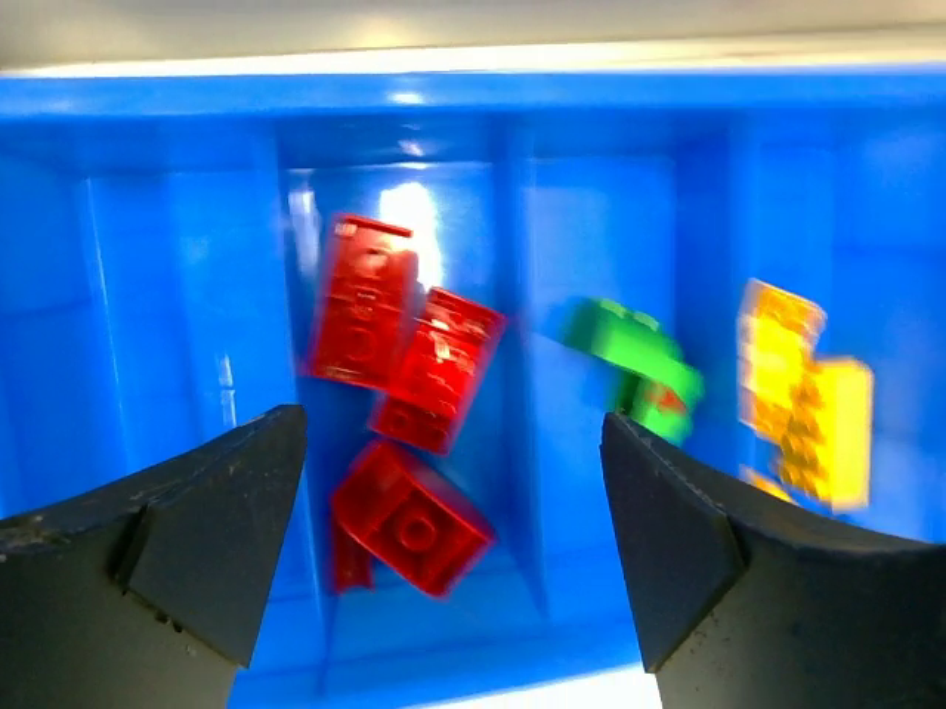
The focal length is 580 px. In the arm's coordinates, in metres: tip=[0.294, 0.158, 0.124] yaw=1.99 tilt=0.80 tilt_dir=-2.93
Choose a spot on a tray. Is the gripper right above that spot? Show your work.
Tray: pixel (178, 296)
Spot straight below the gripper: (413, 378)
Error right in the picture: about -0.094 m
Error up in the picture: about 0.032 m
Picture right, in the arm's axes = (cos(yaw), sin(yaw)) = (cos(1.99), sin(1.99)) = (-0.407, 0.913)
Picture up, in the arm's axes = (-sin(yaw), cos(yaw)) = (-0.913, -0.407)
Move = error right * picture right + error up * picture up = -0.094 * (-0.407, 0.913) + 0.032 * (-0.913, -0.407) = (0.009, -0.099) m
Target = tip + move = (0.294, 0.158) + (0.009, -0.099) = (0.303, 0.059) m
Distance to move = sqrt(0.009^2 + (-0.099)^2) = 0.099 m
Lined up (within 0.02 m)? 0.099 >= 0.02, so no
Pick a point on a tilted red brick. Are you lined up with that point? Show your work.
Tilted red brick: pixel (414, 517)
Spot straight below the gripper: (413, 378)
Error right in the picture: about -0.002 m
Error up in the picture: about -0.051 m
Picture right, in the arm's axes = (cos(yaw), sin(yaw)) = (cos(1.99), sin(1.99)) = (-0.407, 0.913)
Picture up, in the arm's axes = (-sin(yaw), cos(yaw)) = (-0.913, -0.407)
Move = error right * picture right + error up * picture up = -0.002 * (-0.407, 0.913) + (-0.051) * (-0.913, -0.407) = (0.047, 0.019) m
Target = tip + move = (0.294, 0.158) + (0.047, 0.019) = (0.341, 0.177) m
Distance to move = sqrt(0.047^2 + 0.019^2) = 0.051 m
Lined up (within 0.02 m)? 0.051 >= 0.02, so no
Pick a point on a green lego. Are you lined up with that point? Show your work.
Green lego: pixel (636, 352)
Spot straight below the gripper: (413, 378)
Error right in the picture: about 0.084 m
Error up in the picture: about 0.012 m
Picture right, in the arm's axes = (cos(yaw), sin(yaw)) = (cos(1.99), sin(1.99)) = (-0.407, 0.913)
Picture up, in the arm's axes = (-sin(yaw), cos(yaw)) = (-0.913, -0.407)
Move = error right * picture right + error up * picture up = 0.084 * (-0.407, 0.913) + 0.012 * (-0.913, -0.407) = (-0.045, 0.072) m
Target = tip + move = (0.294, 0.158) + (-0.045, 0.072) = (0.249, 0.230) m
Distance to move = sqrt((-0.045)^2 + 0.072^2) = 0.085 m
Lined up (within 0.02 m)? 0.085 >= 0.02, so no
